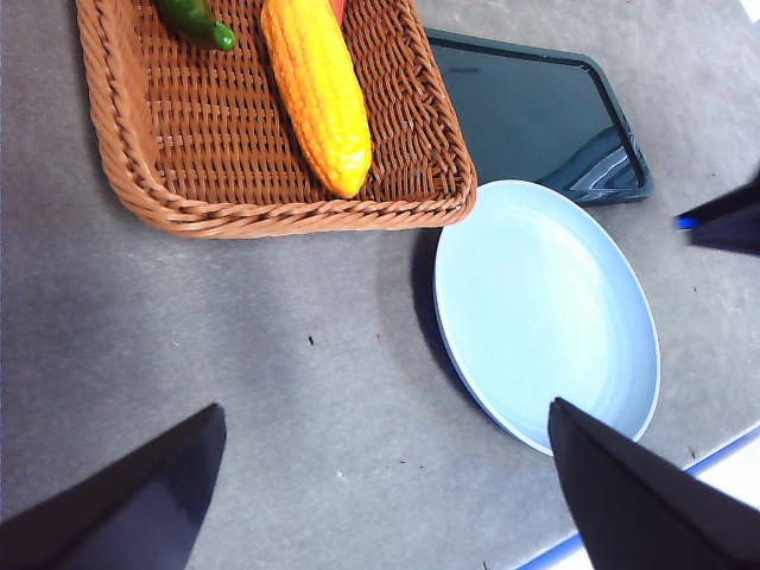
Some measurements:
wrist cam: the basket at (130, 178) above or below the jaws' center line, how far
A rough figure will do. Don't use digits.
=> thirty-six millimetres up
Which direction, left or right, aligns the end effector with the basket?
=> left
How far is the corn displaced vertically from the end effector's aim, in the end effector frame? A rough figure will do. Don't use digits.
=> sixty-eight millimetres up
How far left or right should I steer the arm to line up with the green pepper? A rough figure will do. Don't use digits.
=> one hundred three millimetres left
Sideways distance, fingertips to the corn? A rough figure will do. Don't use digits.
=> forty-one millimetres left
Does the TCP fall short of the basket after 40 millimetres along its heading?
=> yes
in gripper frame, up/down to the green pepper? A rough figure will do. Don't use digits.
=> one hundred three millimetres up
